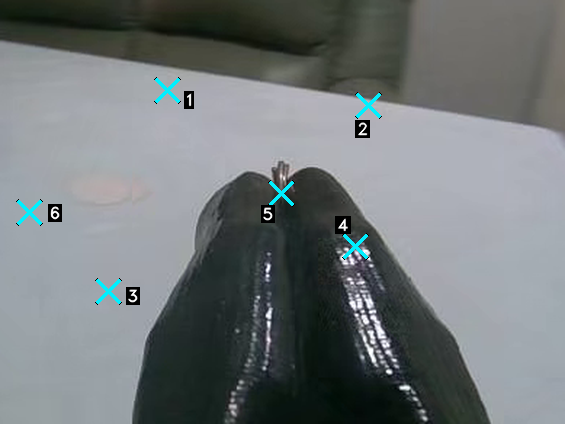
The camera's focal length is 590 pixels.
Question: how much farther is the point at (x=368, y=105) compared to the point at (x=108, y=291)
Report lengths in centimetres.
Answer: 52.3 cm

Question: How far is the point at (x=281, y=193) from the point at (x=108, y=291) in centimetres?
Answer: 20.9 cm

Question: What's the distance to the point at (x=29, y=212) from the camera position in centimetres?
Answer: 34.3 cm

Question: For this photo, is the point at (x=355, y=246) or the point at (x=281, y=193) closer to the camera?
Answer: the point at (x=355, y=246)

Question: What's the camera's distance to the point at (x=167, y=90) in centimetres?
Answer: 77.2 cm

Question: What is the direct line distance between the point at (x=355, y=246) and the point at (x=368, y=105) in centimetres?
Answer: 75.5 cm

